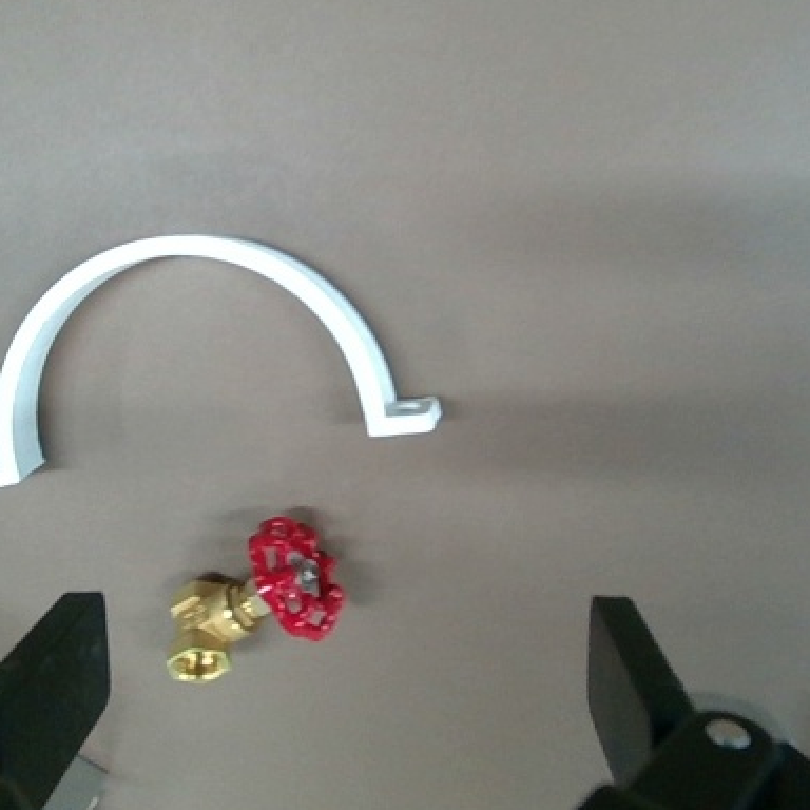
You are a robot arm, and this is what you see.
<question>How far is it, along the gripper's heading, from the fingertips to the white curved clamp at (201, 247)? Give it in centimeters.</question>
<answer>roughly 16.6 centimeters</answer>
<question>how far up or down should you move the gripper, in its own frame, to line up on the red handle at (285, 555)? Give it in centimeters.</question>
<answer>down by 4.1 centimeters</answer>
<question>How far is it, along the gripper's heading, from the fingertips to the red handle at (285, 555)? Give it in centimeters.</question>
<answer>roughly 15.9 centimeters</answer>
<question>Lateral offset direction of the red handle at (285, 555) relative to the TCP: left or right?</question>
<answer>left</answer>
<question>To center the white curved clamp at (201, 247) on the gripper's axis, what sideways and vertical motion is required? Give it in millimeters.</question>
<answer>left by 68 millimeters / up by 81 millimeters</answer>
